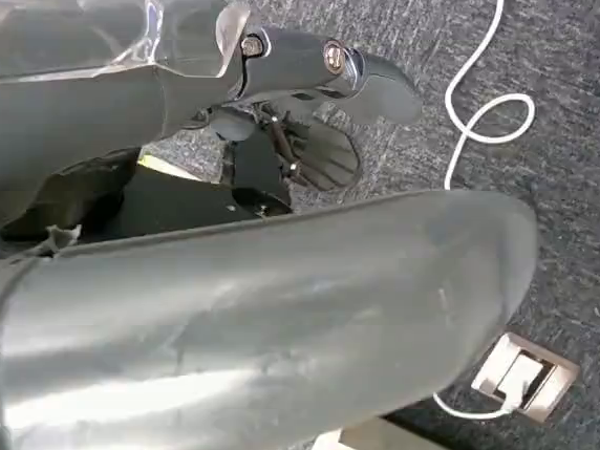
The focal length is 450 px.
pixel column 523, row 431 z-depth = 75 cm.
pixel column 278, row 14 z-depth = 69 cm.
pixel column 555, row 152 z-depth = 62 cm.
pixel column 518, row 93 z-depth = 62 cm.
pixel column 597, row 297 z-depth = 66 cm.
